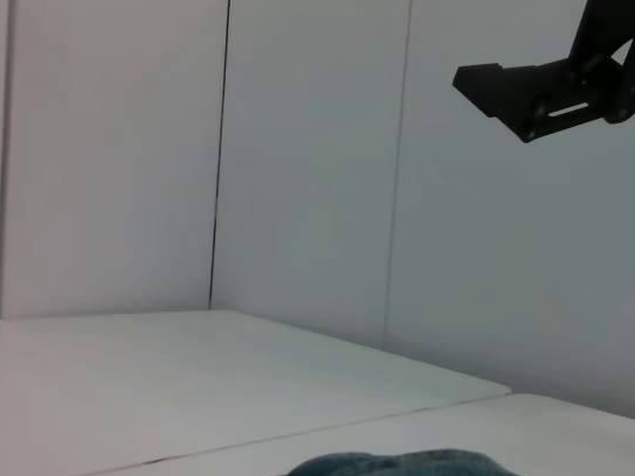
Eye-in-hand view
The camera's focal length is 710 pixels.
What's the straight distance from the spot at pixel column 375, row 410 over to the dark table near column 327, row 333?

not in this picture

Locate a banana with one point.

no banana visible

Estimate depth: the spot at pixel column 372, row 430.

about 0.625 m

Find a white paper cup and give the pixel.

not in frame

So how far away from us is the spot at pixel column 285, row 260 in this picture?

about 1.186 m

